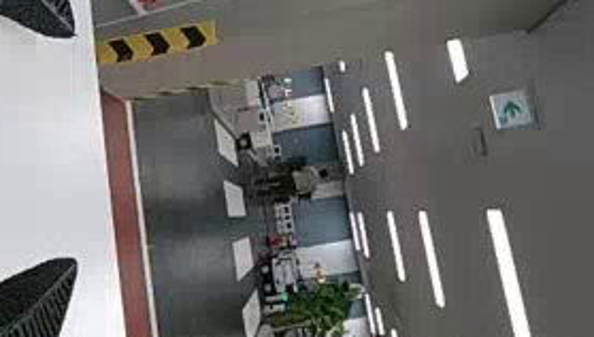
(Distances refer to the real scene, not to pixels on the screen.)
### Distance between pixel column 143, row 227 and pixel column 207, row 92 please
My estimate is 389 centimetres.

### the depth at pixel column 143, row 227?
Roughly 320 centimetres from the viewpoint.

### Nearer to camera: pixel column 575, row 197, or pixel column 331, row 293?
The closer one is pixel column 575, row 197.

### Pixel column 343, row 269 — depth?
The depth is 1086 centimetres.

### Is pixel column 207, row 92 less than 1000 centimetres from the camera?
Yes.

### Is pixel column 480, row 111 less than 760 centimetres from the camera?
Yes.

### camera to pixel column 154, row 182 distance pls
Around 361 centimetres.

